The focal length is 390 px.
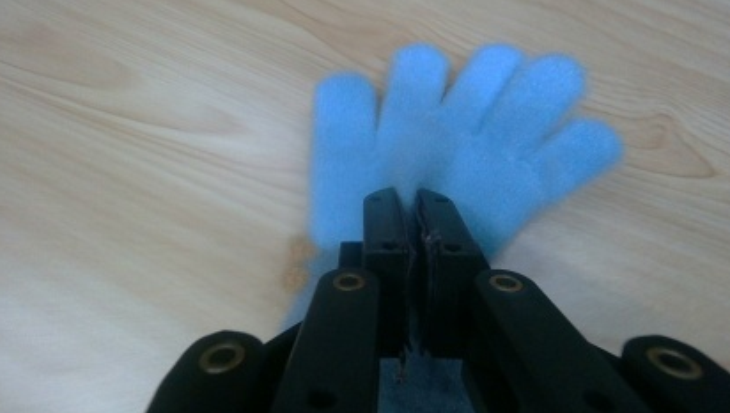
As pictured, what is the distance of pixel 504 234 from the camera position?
0.361 feet

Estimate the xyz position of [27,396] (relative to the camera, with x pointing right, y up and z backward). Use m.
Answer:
(-0.099, -0.056, -0.113)

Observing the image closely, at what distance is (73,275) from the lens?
12.4 centimetres

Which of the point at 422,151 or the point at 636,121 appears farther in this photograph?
the point at 636,121

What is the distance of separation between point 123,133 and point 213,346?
0.11m

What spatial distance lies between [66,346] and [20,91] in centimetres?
10.0

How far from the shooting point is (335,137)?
12.1 centimetres

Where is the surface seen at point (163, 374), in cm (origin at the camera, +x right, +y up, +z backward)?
(-6.0, -5.1, -11.5)

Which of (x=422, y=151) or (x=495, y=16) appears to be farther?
(x=495, y=16)

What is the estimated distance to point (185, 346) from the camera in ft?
0.39

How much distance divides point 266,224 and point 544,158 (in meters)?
0.09

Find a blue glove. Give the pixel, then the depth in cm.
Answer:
[461, 126], 12.4 cm

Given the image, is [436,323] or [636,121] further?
[636,121]

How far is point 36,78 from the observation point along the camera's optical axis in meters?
0.15

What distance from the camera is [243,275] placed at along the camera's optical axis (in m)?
0.12

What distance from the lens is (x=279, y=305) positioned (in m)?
0.12

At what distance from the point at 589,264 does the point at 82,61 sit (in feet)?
0.66

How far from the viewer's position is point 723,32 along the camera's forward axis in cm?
15.7
